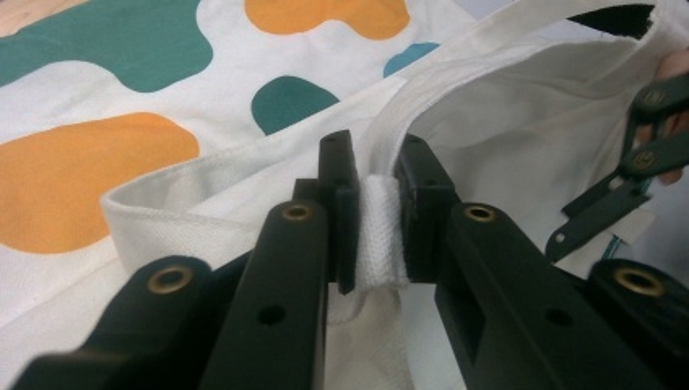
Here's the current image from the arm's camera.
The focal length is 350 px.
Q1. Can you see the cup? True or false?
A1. False.

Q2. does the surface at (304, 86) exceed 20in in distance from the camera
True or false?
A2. False.

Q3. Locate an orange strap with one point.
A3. There isn't an orange strap in this view.

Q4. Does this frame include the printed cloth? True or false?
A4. True.

